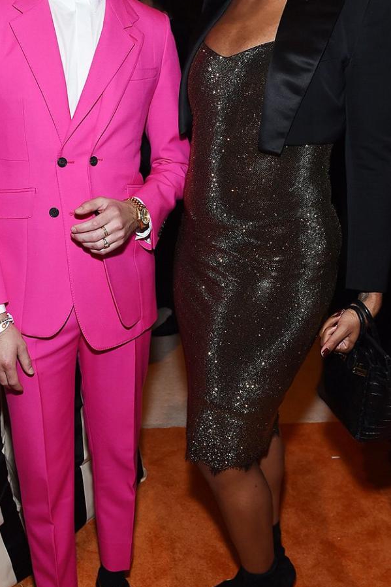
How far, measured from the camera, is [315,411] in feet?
11.2

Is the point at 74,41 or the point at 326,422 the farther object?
the point at 326,422

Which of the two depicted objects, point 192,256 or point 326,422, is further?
point 326,422

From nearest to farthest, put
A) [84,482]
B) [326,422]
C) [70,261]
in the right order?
[70,261] < [84,482] < [326,422]

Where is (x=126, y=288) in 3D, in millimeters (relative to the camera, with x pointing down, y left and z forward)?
(-11, 168, 1779)

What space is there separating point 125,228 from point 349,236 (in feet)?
1.68

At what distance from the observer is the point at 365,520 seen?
2.61 meters

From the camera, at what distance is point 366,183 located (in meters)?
1.64

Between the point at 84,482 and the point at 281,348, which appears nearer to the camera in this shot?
the point at 281,348

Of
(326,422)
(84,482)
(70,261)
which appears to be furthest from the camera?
(326,422)

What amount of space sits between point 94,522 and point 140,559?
0.25m

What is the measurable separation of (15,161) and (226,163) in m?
0.48

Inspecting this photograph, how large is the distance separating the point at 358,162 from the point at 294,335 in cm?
44

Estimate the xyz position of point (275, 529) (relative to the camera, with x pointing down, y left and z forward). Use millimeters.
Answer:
(701, -236, 2209)

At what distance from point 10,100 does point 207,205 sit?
1.68ft

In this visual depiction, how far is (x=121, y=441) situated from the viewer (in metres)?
1.93

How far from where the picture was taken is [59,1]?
1647mm

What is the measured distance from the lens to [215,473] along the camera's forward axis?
6.04ft

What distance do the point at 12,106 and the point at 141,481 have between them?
171cm

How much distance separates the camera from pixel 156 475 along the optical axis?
289cm

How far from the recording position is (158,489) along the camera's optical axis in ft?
9.21

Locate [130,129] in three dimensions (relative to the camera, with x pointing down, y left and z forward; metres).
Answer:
(-0.39, 0.15, 1.74)

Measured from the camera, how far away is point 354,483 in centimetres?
282
